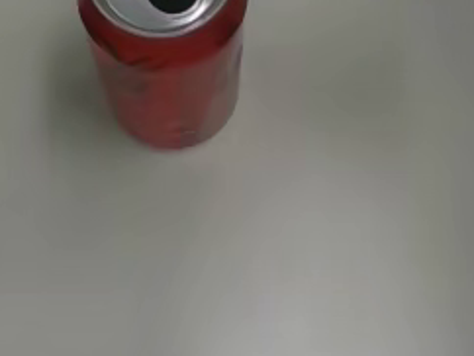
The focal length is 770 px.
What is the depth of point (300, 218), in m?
0.383
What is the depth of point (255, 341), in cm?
36.4
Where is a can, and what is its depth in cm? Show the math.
Location: (163, 16)
Opposite edges: (87, 28), (241, 28)
Apparent size = 241 - 87 = 154 px
Real size ≈ 5.9 cm
Distance = focal length × real size / apparent size = 770 × 5.9 / 154 = 29.5 cm
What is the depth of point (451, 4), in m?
0.422
